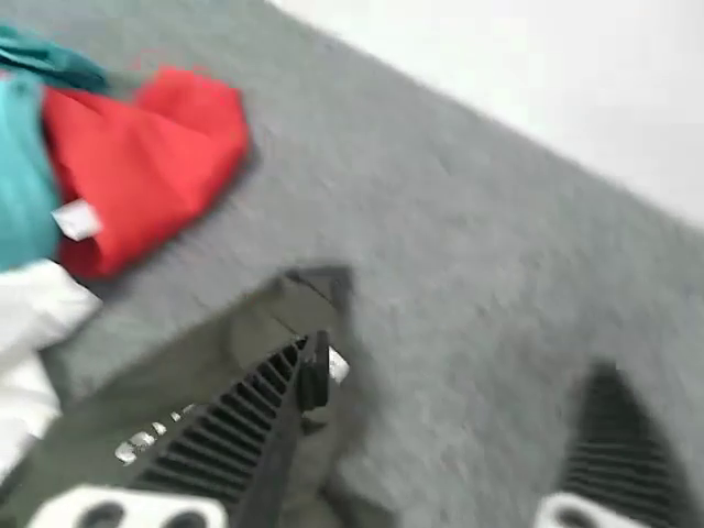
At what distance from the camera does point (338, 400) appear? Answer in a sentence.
Point (338, 400) sits about 29.3 centimeters away.
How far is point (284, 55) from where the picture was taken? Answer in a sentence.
That's 36.3 centimeters.
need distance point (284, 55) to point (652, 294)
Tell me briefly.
Roughly 29.8 centimeters.
